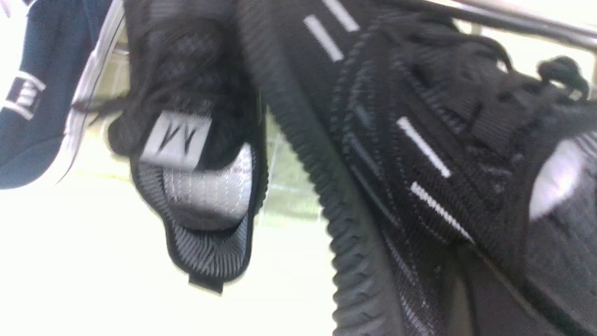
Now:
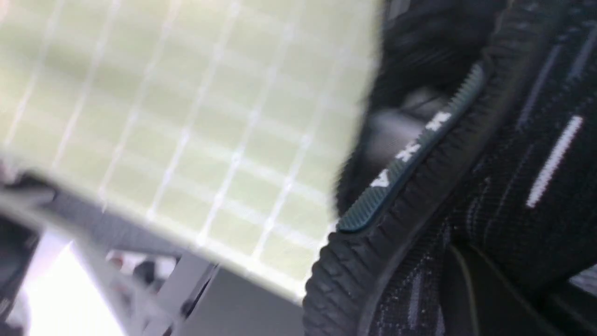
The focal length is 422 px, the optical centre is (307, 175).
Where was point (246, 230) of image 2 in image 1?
out of view
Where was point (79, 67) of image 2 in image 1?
out of view
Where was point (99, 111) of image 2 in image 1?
out of view
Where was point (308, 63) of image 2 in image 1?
out of view
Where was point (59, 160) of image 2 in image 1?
out of view
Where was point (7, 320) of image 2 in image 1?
out of view
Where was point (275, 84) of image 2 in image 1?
out of view
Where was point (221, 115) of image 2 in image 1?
out of view
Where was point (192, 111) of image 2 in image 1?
out of view
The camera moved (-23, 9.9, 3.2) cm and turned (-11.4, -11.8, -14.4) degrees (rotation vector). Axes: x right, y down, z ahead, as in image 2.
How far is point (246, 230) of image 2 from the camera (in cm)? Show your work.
Match in image 1: out of view, so can't triangulate
Estimated depth ≈ 36.0 cm
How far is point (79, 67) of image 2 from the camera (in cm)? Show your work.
Match in image 1: out of view, so can't triangulate
Estimated depth ≈ 36.3 cm
